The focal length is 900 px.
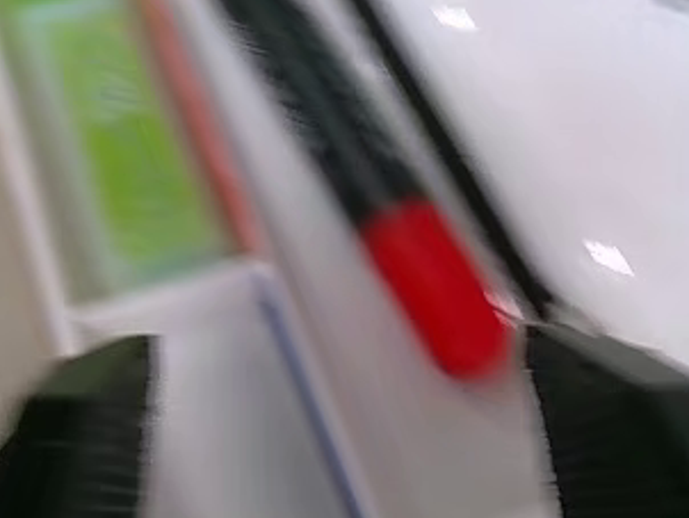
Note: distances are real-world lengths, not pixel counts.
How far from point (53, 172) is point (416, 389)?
8.6 centimetres

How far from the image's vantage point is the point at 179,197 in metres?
0.174

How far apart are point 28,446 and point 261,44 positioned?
0.463ft

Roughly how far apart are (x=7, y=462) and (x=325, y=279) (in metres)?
0.113

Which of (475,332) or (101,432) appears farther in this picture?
(475,332)

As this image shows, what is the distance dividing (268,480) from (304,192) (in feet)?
0.214

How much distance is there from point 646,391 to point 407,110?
128 millimetres

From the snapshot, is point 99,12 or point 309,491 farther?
point 99,12

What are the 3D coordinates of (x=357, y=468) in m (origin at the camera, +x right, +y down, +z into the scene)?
(0.002, 0.036, 0.153)

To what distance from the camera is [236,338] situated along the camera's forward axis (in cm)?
17.0

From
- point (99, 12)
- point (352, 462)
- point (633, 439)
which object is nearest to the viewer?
point (633, 439)

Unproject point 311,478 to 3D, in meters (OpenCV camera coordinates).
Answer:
(-0.006, 0.038, 0.156)

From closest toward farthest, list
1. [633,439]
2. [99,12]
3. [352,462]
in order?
[633,439] < [352,462] < [99,12]

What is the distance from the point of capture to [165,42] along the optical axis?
200 millimetres

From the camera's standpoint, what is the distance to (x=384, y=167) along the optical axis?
181 millimetres

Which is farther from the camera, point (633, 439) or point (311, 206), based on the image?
point (311, 206)

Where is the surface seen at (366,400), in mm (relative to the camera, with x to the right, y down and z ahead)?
(4, 26, 168)

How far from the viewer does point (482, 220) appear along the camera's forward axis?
0.184 m

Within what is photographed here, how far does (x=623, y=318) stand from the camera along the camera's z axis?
170 mm

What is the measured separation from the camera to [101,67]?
7.40 inches

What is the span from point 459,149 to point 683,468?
12.7 cm

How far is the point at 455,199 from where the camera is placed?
0.188 metres

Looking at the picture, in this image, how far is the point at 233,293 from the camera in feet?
0.558
